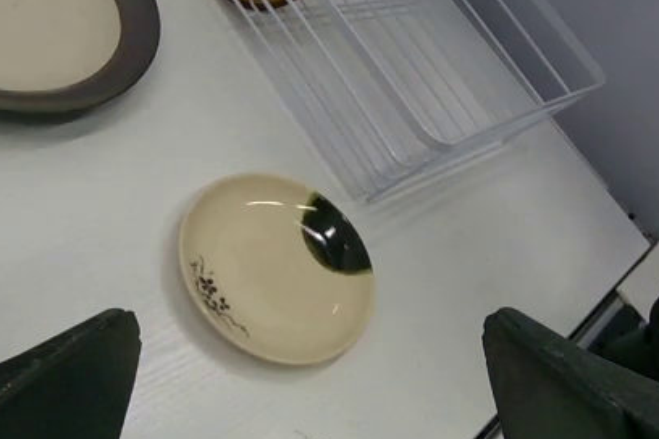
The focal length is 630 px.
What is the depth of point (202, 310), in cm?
40.6
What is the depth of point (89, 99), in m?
0.421
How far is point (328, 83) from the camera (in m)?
0.599
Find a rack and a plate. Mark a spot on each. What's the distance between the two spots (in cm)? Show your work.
Rack: at (469, 92), depth ≈ 71.6 cm
Plate: at (275, 263), depth ≈ 46.4 cm
Offset across the image ≈ 27.1 cm
Depth offset = 71.6 - 46.4 = 25.2 cm
Straight-line distance = sqrt(offset across the image^2 + depth offset^2) = sqrt(27.1^2 + 25.2^2) = 37.0 cm
